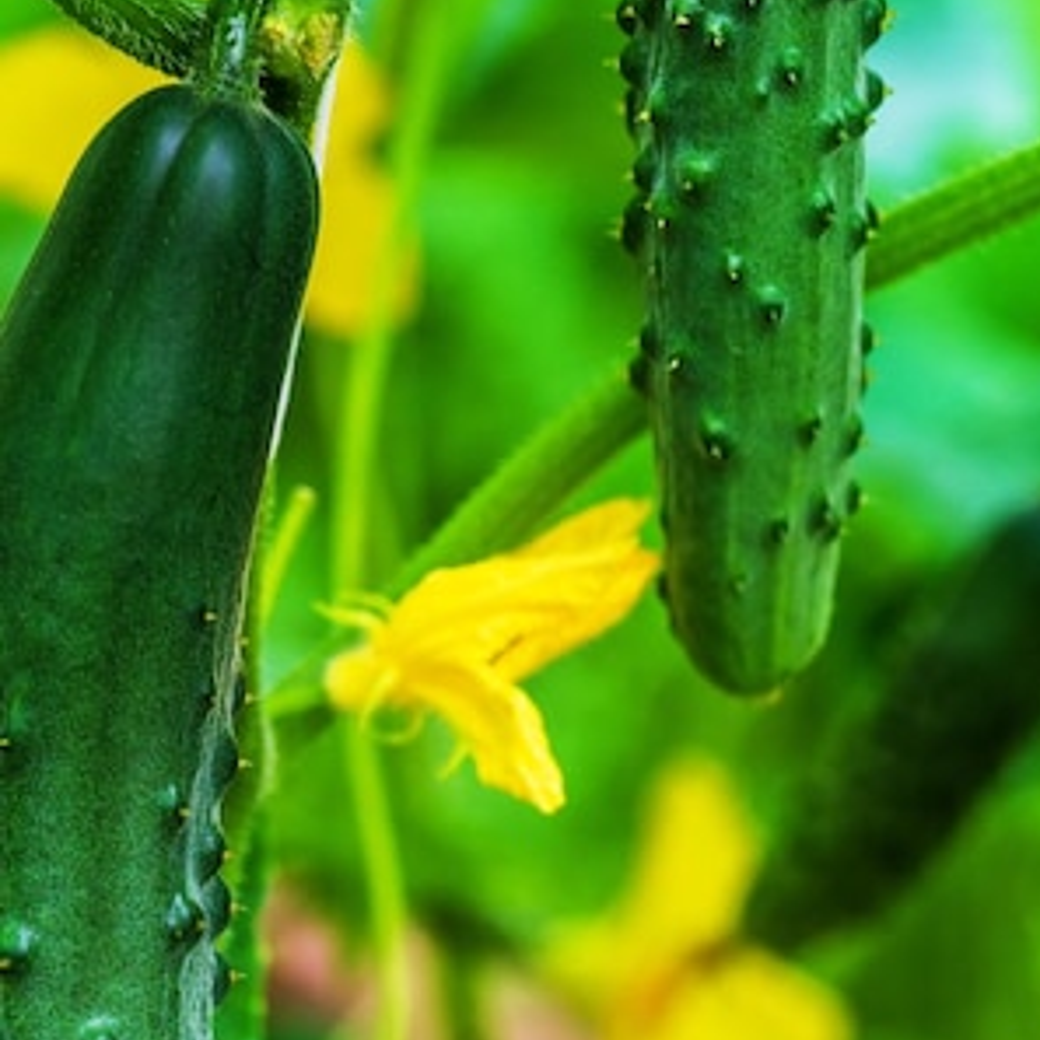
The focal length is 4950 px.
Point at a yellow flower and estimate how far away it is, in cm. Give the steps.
Pixel: (495, 642)
Edges: (362, 716), (646, 516)
Apparent size = √((646 - 362)² + (716 - 516)²) = 347 px
Actual size ≈ 3.3 cm
Distance = focal length · actual size / apparent size = 4950 · 3.3 / 347 = 47.1 cm
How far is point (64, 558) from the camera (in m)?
0.412
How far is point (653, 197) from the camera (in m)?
0.459
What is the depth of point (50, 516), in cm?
41.2
